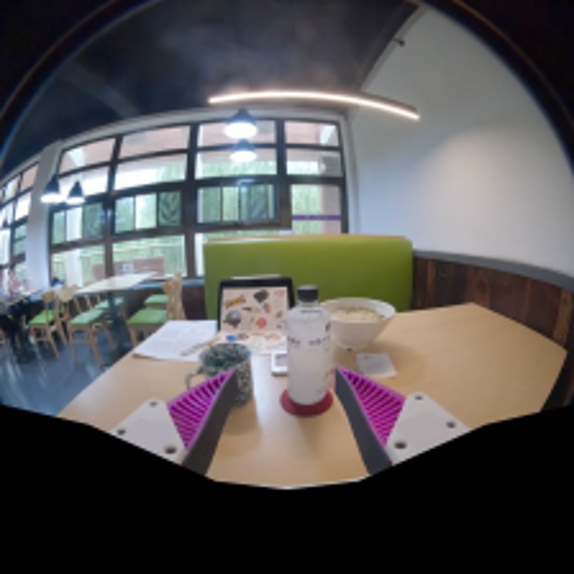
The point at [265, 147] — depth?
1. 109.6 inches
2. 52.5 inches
1
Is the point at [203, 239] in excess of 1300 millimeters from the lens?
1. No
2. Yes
2
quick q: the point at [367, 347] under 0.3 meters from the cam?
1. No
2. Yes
1
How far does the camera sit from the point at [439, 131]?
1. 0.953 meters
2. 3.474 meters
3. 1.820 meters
1
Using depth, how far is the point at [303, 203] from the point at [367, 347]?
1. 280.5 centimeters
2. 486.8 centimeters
1
